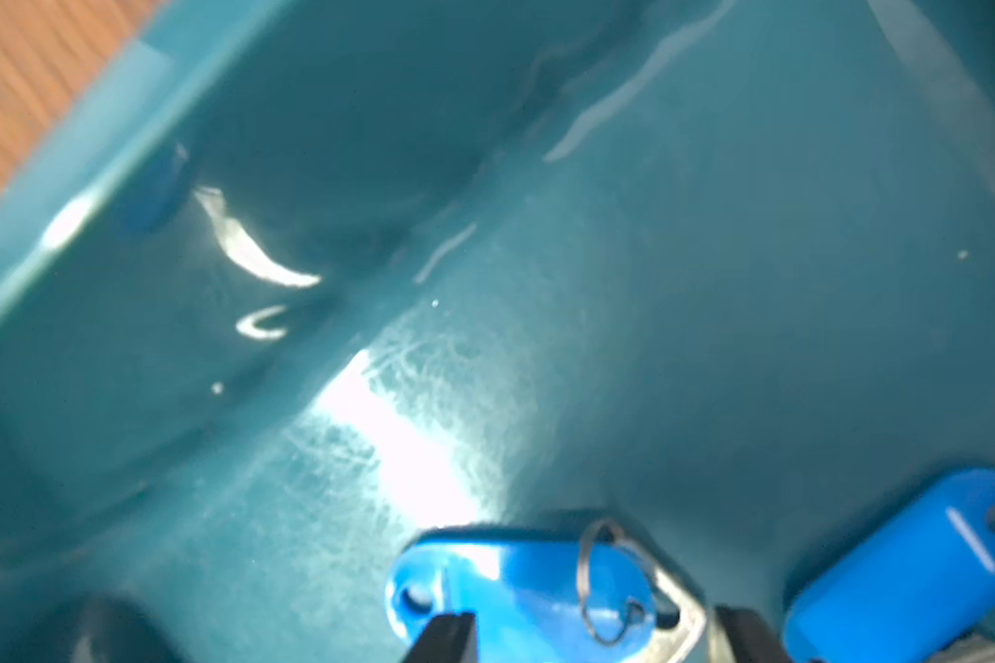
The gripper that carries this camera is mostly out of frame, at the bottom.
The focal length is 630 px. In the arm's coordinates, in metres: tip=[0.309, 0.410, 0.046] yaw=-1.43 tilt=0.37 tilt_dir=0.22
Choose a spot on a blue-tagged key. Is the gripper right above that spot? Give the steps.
Blue-tagged key: at (515, 604)
Going straight down, the gripper lands at: (600, 590)
Offset right in the image: about -0.016 m
Offset up in the image: about -0.003 m
Image right, in the arm's axes = (cos(yaw), sin(yaw)) = (cos(-1.43), sin(-1.43)) = (0.140, -0.990)
Image up, in the arm's axes = (-sin(yaw), cos(yaw)) = (0.990, 0.140)
Move = offset right * image right + offset up * image up = -0.016 * (0.140, -0.990) + (-0.003) * (0.990, 0.140) = (-0.005, 0.015) m
Target = tip + move = (0.309, 0.410) + (-0.005, 0.015) = (0.304, 0.425) m
Length of the move = sqrt((-0.005)^2 + 0.015^2) = 0.016 m
Lined up (within 0.02 m)? 0.016 < 0.02, so yes
